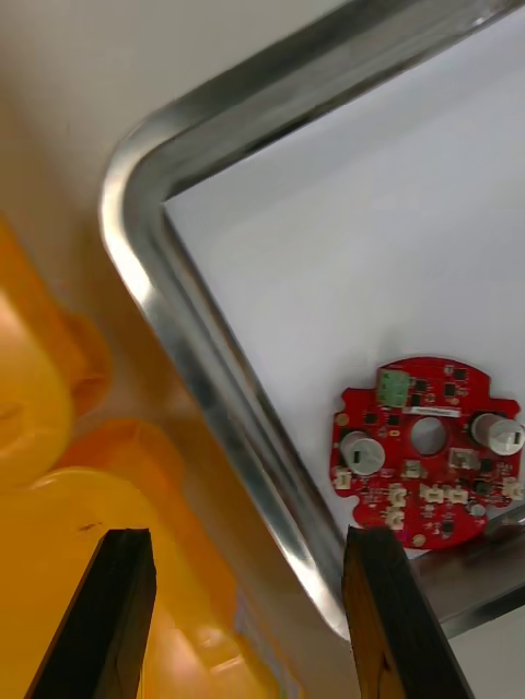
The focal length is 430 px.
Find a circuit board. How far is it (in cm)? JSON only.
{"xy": [374, 448], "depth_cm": 18.4}
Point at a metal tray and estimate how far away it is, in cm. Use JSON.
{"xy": [343, 55], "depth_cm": 15.7}
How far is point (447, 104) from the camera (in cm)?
18.2
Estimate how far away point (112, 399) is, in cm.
20.6
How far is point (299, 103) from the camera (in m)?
0.171
